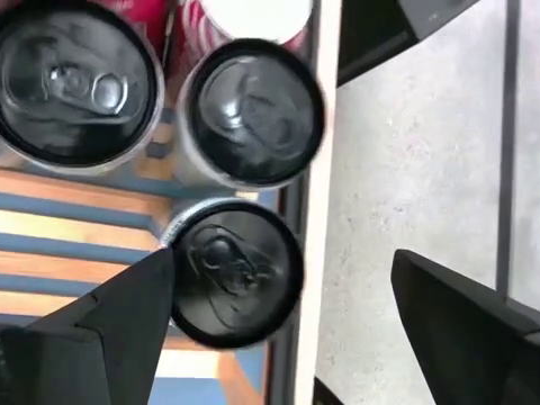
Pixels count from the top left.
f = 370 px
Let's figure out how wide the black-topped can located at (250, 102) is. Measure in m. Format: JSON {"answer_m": 0.054}
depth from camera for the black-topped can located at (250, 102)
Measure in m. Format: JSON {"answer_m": 0.130}
